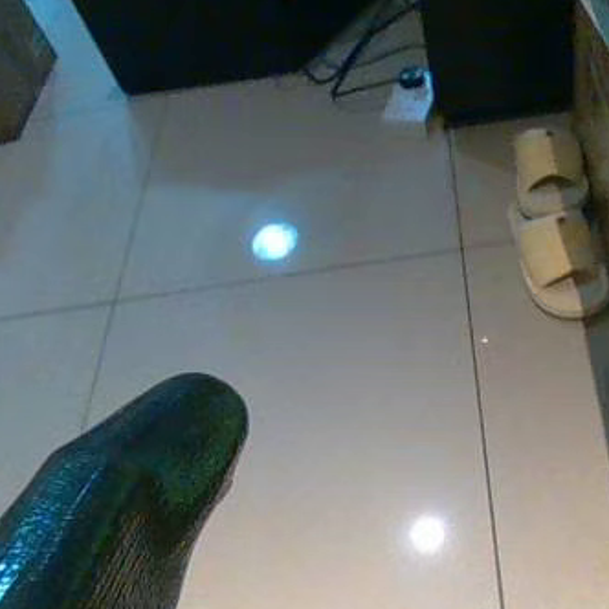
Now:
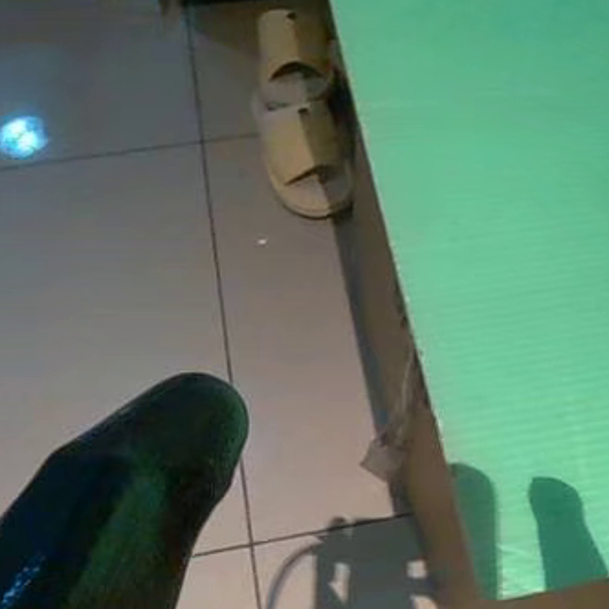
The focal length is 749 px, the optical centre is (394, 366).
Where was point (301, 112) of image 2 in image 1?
[559, 221]
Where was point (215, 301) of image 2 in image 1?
[472, 398]
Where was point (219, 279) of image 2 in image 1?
[476, 377]
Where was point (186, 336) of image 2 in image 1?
[444, 430]
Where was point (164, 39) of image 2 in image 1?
[428, 160]
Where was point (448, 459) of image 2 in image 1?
out of view
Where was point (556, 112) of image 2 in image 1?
out of view
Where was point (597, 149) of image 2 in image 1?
out of view
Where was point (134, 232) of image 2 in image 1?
[400, 332]
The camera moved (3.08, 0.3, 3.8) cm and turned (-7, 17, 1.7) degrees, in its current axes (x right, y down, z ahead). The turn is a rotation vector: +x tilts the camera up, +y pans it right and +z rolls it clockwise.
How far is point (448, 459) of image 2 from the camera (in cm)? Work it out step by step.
In image 1: out of view, so can't triangulate
Depth ≈ 20.1 cm
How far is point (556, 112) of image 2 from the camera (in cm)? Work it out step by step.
In image 1: out of view, so can't triangulate
Depth ≈ 26.7 cm
